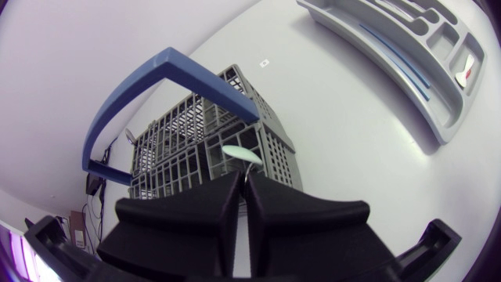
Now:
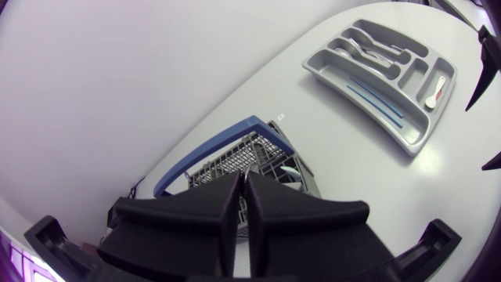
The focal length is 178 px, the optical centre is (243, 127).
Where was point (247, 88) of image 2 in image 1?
[230, 30]
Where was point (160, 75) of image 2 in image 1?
[127, 20]
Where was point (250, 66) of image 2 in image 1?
[236, 6]
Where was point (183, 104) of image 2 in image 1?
[154, 51]
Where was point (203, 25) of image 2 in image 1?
out of view
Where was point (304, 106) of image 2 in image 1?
[298, 51]
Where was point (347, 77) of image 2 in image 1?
[356, 23]
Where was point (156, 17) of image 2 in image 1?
out of view
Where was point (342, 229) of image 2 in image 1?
on the gripper
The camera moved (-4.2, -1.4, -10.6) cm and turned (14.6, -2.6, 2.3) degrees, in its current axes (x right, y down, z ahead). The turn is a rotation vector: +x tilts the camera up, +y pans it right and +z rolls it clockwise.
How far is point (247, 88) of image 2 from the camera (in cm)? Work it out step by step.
Same point in image 1: (230, 30)
Lens distortion: too large to triangulate
Depth: about 62.7 cm
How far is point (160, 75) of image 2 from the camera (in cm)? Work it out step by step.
Same point in image 1: (127, 20)
Lens distortion: too large to triangulate
Depth: about 54.9 cm
